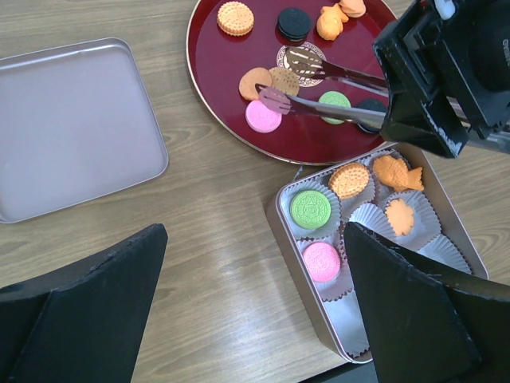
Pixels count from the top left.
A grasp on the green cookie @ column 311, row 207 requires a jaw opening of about 4.5 cm.
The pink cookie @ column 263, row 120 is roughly 4.3 cm across.
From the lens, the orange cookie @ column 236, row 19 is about 39.6 cm away.
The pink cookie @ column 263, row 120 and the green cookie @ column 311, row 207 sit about 12.0 cm from each other.
